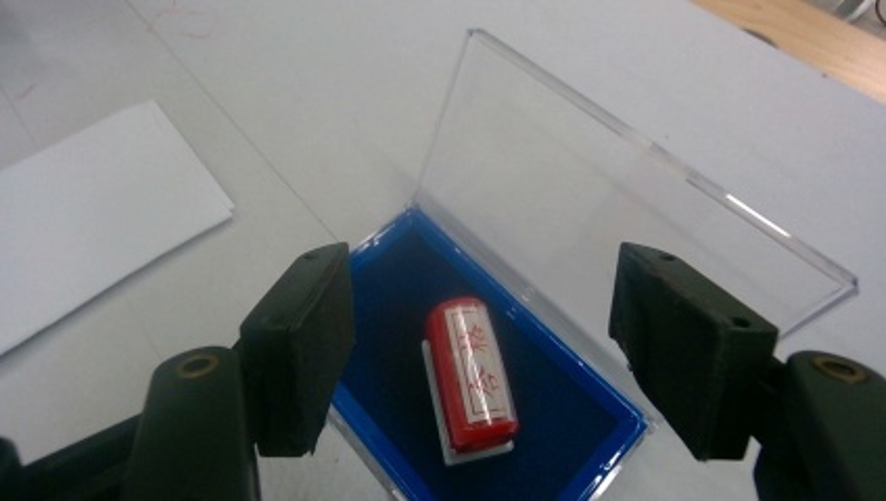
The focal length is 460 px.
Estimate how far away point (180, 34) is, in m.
0.295
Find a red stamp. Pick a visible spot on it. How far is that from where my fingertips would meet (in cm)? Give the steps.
Where the fingertips would meet: at (477, 284), depth ~ 11.2 cm
Red stamp: at (473, 372), depth ~ 15.3 cm
Forward = object depth - fingertip depth = 15.3 - 11.2 = 4.1 cm
Right of the fingertips ~ 0.2 cm
Down from the fingertips ~ 3.3 cm
Total distance = sqrt(forward**2 + right**2 + down**2) = sqrt(4.1**2 + 0.2**2 + 3.3**2) = 5.3 cm
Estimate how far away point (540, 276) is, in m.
0.213
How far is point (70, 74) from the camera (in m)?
0.277
